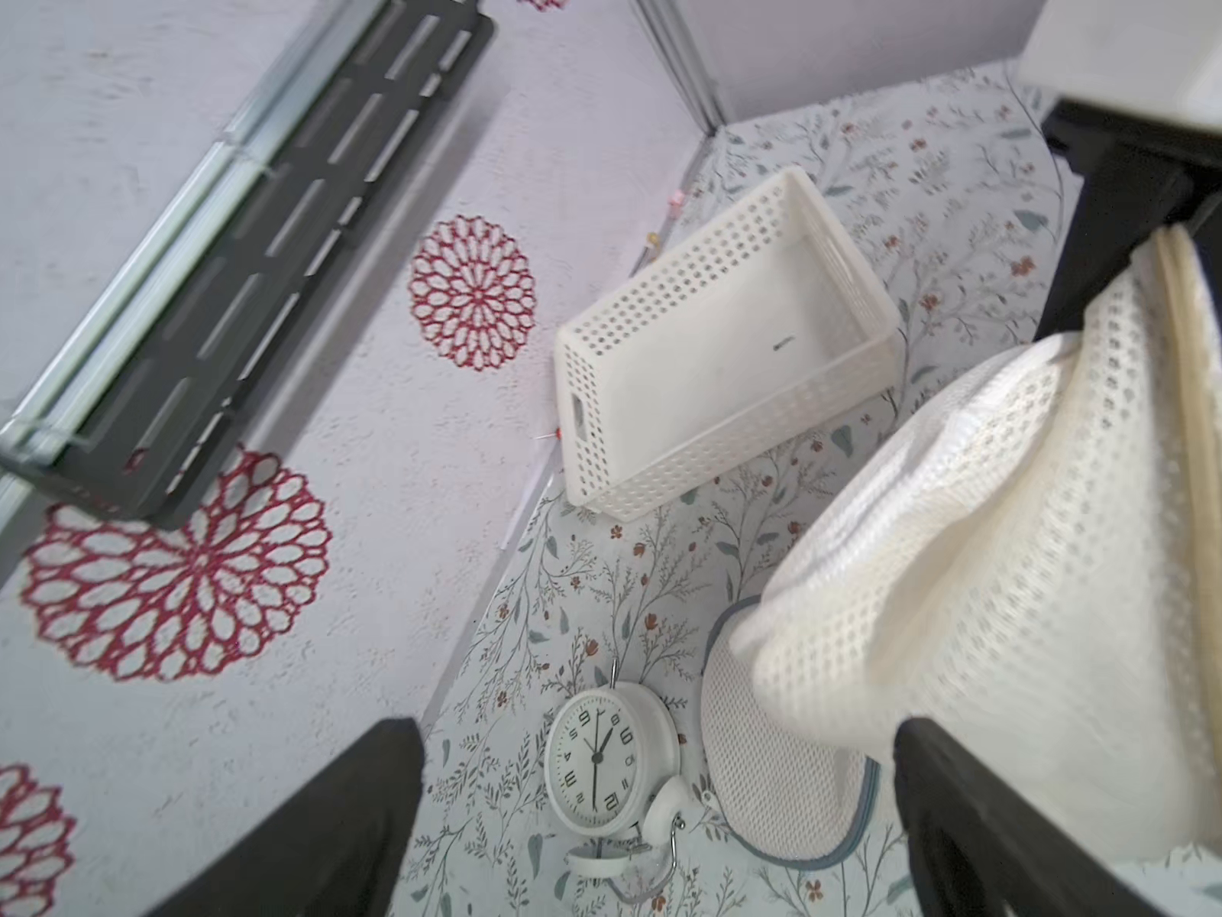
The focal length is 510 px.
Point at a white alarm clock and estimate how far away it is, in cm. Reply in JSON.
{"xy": [615, 785], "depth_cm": 41.3}
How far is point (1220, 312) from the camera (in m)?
0.127
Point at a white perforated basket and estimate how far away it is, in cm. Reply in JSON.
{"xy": [742, 338], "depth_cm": 58.9}
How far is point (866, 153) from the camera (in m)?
0.612
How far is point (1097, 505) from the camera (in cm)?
12.4
